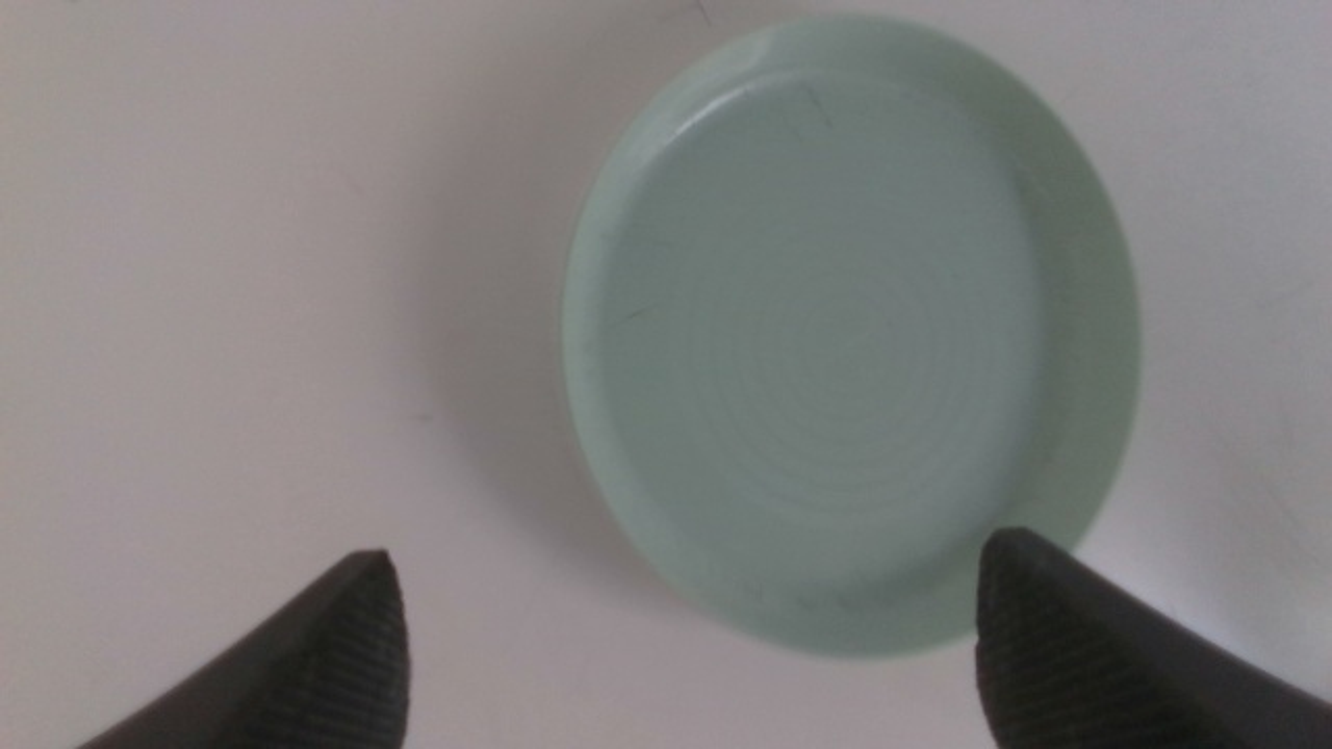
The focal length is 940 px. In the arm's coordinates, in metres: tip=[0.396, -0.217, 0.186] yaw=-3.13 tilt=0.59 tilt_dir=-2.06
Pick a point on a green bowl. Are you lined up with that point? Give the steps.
Green bowl: pixel (854, 304)
Where the gripper would land: (525, 553)
Offset right in the image ~ 0.104 m
Offset up in the image ~ 0.072 m
Image right, in the arm's axes = (cos(yaw), sin(yaw)) = (cos(-3.13), sin(-3.13)) = (-1.000, -0.012)
Image up, in the arm's axes = (-sin(yaw), cos(yaw)) = (0.012, -1.000)
Move = offset right * image right + offset up * image up = 0.104 * (-1.000, -0.012) + 0.072 * (0.012, -1.000) = (-0.103, -0.073) m
Goal = tip + move = (0.396, -0.217) + (-0.103, -0.073) = (0.293, -0.290) m
Distance to move = sqrt((-0.103)**2 + (-0.073)**2) = 0.126 m
Lined up (within 0.02 m)? 0.126 >= 0.02, so no
